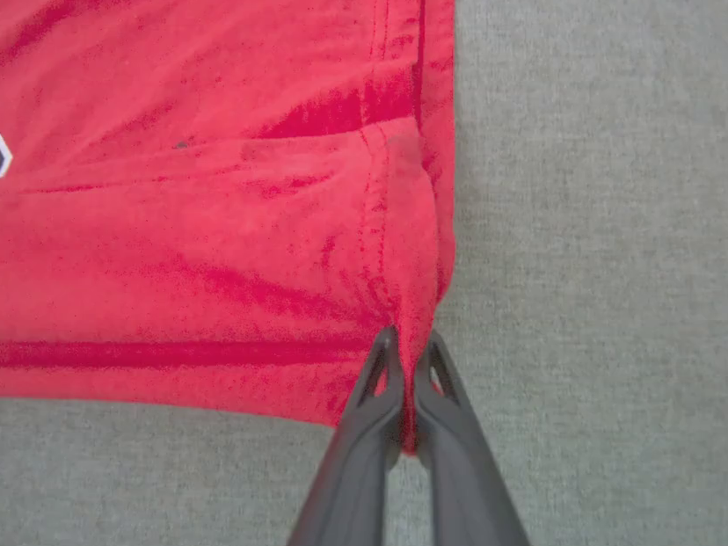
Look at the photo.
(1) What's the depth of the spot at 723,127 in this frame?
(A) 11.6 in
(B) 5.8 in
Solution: B
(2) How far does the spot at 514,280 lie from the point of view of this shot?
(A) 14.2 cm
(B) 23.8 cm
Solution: A
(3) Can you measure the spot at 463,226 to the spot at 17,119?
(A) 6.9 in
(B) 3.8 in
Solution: A
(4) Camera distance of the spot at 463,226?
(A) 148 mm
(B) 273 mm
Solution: A
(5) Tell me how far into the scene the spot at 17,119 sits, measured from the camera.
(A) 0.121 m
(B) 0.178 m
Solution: B
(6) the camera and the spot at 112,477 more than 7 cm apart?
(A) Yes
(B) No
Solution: A
